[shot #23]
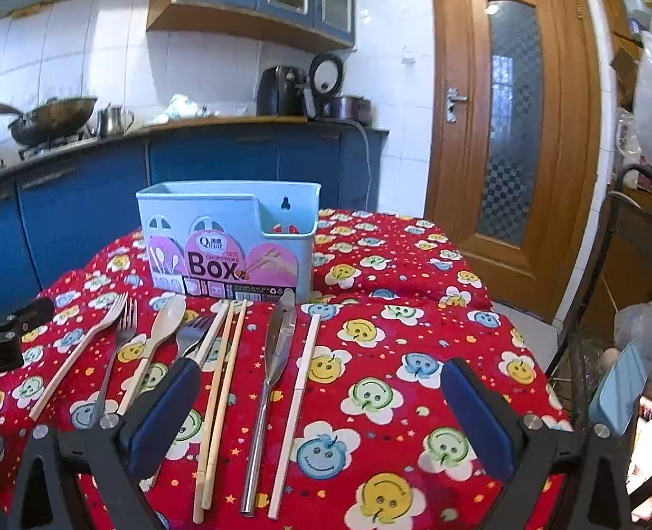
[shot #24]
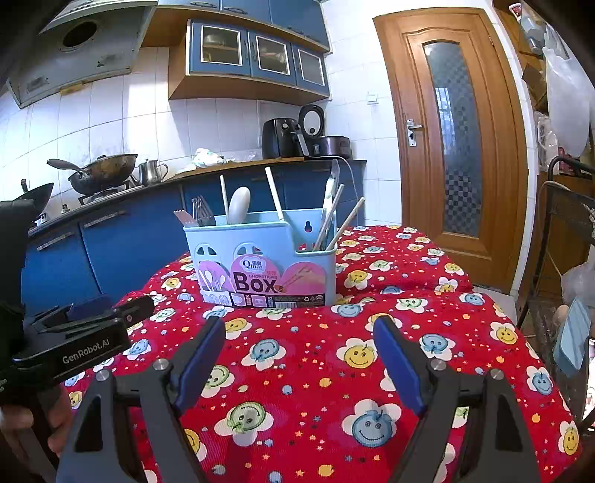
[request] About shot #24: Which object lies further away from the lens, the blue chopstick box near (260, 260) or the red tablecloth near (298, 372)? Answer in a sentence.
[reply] The blue chopstick box is the farther one.
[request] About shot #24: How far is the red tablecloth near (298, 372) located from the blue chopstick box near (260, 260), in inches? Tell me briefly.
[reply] Somewhere around 5.0 inches.
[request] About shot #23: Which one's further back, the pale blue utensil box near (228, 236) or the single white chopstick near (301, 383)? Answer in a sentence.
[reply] My answer is the pale blue utensil box.
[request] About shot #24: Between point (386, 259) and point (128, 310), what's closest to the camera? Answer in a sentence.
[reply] It looks like point (128, 310) is nearer.
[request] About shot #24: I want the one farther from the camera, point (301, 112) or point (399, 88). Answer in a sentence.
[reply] The more distant is point (301, 112).
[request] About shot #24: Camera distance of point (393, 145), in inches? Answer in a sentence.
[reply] I'd estimate 50.3 inches.
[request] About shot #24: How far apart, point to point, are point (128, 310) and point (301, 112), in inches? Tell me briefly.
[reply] Close to 63.6 inches.
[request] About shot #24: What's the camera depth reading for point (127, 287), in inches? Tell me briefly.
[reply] Roughly 23.2 inches.
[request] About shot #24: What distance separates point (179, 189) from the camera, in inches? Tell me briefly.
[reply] Close to 26.4 inches.
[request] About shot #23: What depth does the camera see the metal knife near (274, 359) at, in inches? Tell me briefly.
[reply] Estimated at 7.6 inches.
